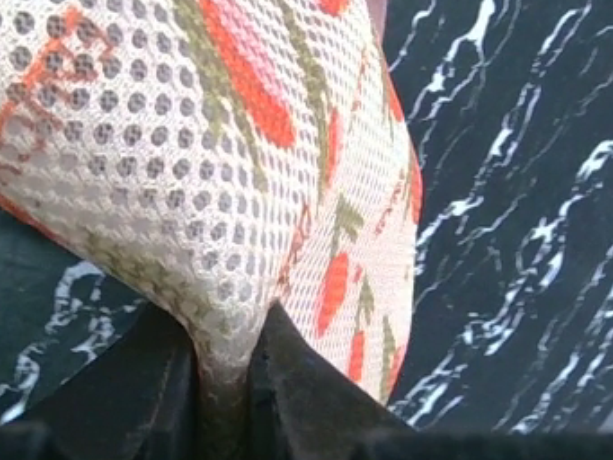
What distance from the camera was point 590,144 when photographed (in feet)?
1.497

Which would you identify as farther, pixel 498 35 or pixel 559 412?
pixel 559 412

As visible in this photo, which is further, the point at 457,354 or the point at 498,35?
the point at 457,354

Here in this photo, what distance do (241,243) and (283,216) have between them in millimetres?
16

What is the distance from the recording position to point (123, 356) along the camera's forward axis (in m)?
0.101

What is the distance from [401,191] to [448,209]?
0.616ft

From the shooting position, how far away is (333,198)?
174 millimetres

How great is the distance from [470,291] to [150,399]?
0.389m

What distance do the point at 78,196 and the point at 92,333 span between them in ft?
0.753

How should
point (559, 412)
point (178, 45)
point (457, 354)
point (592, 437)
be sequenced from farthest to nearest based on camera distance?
1. point (559, 412)
2. point (457, 354)
3. point (178, 45)
4. point (592, 437)

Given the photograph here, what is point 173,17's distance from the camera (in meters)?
0.104

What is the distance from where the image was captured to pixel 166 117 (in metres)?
0.101

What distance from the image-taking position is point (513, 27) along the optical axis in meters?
0.372

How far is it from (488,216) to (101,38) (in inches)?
14.26

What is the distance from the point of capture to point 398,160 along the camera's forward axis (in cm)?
22.3

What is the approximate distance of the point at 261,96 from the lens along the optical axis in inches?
5.05

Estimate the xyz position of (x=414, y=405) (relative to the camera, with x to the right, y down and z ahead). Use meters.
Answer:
(0.065, 0.107, 0.487)

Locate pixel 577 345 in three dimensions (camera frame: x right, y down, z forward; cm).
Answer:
(19.0, 8.2, 57.2)

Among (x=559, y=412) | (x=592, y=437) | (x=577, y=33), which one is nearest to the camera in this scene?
(x=592, y=437)

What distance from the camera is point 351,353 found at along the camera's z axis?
0.212 metres

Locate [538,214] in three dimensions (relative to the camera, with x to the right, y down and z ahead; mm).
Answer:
(132, -9, 462)

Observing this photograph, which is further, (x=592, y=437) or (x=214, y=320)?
(x=214, y=320)
